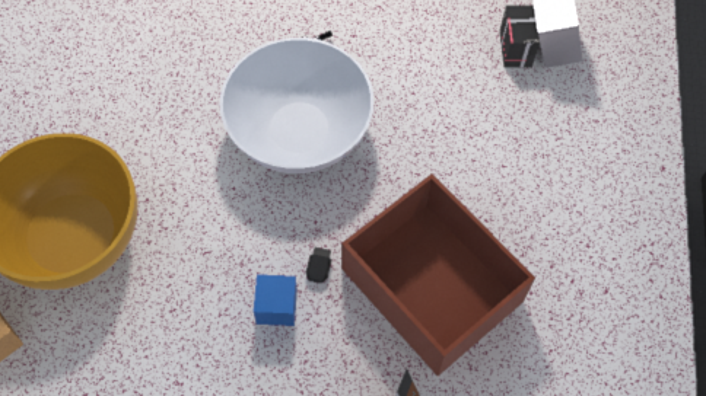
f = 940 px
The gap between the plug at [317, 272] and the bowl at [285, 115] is 7cm.
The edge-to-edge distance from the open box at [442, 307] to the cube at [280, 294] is 5cm.
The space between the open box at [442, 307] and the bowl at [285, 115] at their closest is 7cm.
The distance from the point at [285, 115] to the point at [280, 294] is 22cm.
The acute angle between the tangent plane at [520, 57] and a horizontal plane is 90°.
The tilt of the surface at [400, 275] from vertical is 90°.
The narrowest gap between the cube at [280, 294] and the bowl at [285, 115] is 10cm.
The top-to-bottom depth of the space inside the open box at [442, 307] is 6cm.
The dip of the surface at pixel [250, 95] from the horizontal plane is 51°.
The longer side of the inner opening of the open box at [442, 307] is 13cm.
